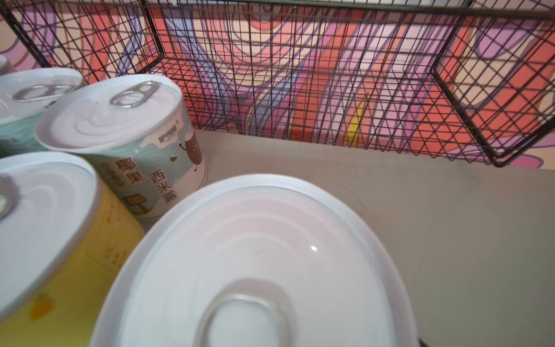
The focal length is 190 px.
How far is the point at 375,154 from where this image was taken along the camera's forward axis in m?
0.170

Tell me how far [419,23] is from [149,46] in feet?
1.301

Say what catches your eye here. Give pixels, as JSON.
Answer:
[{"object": "seventh can", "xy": [255, 255]}, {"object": "black wire basket", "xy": [330, 75]}]

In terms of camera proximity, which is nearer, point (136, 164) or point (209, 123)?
point (136, 164)

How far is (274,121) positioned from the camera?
1.237 feet

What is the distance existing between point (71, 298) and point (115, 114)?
0.287 feet

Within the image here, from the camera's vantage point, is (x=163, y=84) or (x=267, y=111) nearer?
(x=163, y=84)

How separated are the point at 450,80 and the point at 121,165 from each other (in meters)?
0.397

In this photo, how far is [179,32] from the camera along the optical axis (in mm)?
302

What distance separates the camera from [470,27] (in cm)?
22.8

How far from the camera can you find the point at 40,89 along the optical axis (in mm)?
133

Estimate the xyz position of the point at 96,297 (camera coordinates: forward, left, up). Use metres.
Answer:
(0.070, 0.061, -0.042)

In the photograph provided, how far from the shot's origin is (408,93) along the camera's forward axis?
11.84 inches

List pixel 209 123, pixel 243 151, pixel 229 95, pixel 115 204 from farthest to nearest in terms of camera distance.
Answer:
pixel 209 123
pixel 229 95
pixel 243 151
pixel 115 204

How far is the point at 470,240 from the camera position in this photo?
0.392 feet

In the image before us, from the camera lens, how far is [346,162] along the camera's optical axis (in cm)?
16.6

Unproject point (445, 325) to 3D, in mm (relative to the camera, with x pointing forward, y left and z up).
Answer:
(93, -86, -68)

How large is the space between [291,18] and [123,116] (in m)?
0.257
